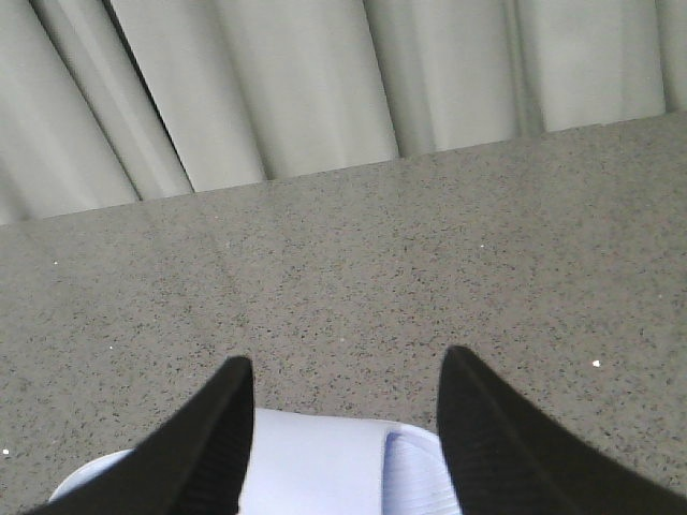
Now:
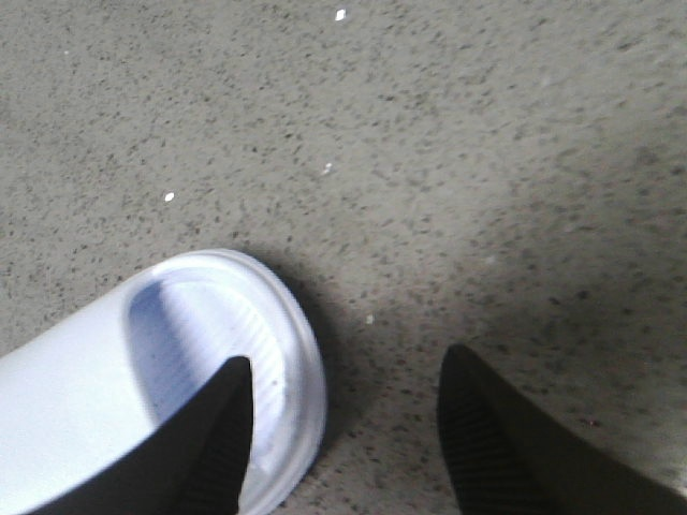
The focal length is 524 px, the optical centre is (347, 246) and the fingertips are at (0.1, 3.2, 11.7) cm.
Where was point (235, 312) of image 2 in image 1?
[441, 485]
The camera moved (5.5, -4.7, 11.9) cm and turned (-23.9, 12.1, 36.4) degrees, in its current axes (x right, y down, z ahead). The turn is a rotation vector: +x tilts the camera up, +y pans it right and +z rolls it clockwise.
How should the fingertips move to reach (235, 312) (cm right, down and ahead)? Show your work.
Same point in image 1: (441, 485)
Lens distortion: small
Corrected for the turn = (441, 485) rotated by (23.9, -12.1, -36.4) degrees = (379, 203)
Disparity in x = 379 - 235 = 144 px
Pixels from centre = 379 - 347 = 32 px
Depth = (focal length * move right - pixels from centre * move ahead) / disparity = (524 * 5.5 - 32 * 11.9) / 144 = (2882 - 380.8) / 144 = 2501.2 / 144 = 17.4 cm
Right of the camera = (x - centre x) * depth / focal length = (235 - 347) * 17.4 / 524 = -3.7 cm
Down from the camera = (y - centre y) * depth / focal length = (312 - 246) * 17.4 / 524 = 2.2 cm
Offset = (right, down, depth) - fingertips = (-3.7, 2.2, 17.4) - (0.1, 3.2, 11.7) = (-3.8, -1.0, 5.7) cm
Is that point where the fingertips would close? no
